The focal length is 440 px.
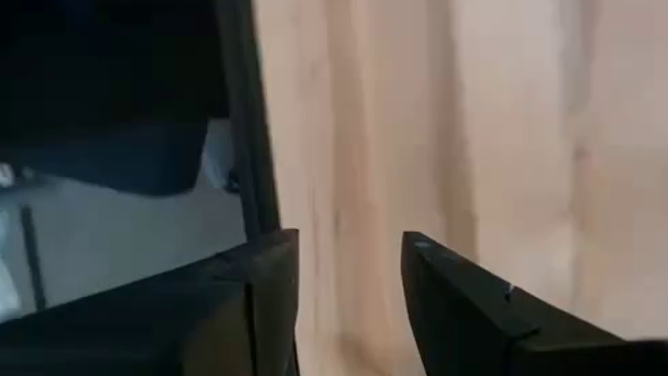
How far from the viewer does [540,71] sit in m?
0.173

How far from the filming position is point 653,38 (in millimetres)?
158

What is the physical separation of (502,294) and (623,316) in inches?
5.25

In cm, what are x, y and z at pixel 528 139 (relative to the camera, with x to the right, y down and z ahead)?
(7.7, -1.9, 17.8)

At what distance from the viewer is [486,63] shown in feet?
0.589

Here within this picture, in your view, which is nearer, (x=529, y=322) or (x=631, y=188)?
(x=529, y=322)

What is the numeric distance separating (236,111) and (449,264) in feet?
0.534

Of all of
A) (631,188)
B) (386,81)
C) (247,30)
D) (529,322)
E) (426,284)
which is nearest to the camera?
(529,322)

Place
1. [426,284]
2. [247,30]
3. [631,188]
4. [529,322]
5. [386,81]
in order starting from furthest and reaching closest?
1. [247,30]
2. [386,81]
3. [631,188]
4. [426,284]
5. [529,322]

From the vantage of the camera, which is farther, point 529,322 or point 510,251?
point 510,251

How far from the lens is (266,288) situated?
0.251ft

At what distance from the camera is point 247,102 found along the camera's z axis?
0.220 m

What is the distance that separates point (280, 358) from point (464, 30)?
0.498 ft

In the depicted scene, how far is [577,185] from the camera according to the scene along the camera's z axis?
174 millimetres

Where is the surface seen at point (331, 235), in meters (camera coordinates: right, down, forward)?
(-0.001, 0.023, 0.216)

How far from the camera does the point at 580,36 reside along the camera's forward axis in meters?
0.166

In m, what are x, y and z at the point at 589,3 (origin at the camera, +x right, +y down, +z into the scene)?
(0.094, -0.068, 0.163)

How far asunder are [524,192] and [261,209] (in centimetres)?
12.1

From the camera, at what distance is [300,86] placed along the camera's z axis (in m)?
0.212

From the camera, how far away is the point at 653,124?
0.162m

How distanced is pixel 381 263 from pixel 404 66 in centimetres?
9.0

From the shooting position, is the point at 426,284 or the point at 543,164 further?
the point at 543,164

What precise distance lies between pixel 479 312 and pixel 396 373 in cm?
16.2
